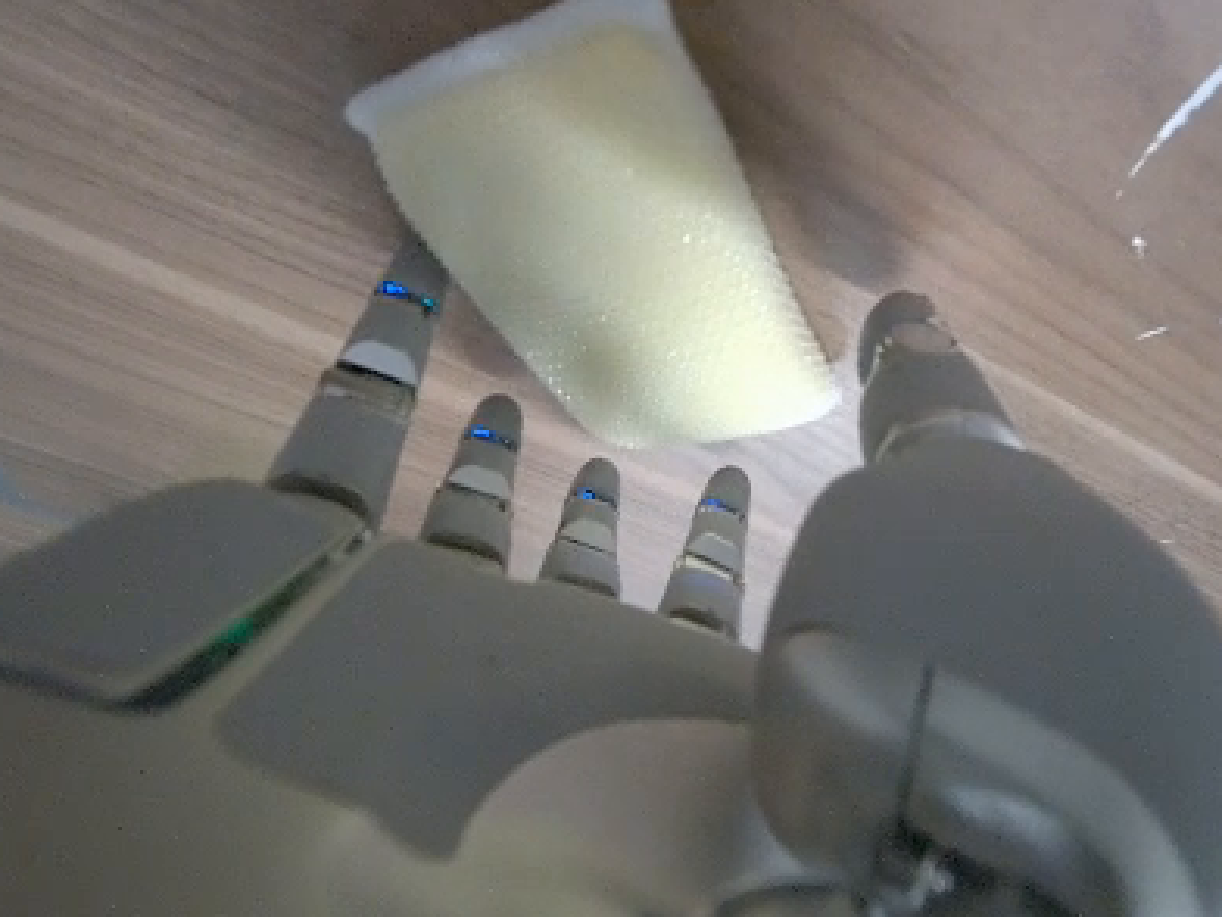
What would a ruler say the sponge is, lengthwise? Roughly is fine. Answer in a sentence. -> It's about 4 in long.
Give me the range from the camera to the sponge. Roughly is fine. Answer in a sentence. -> It's roughly 6 in from the lens.
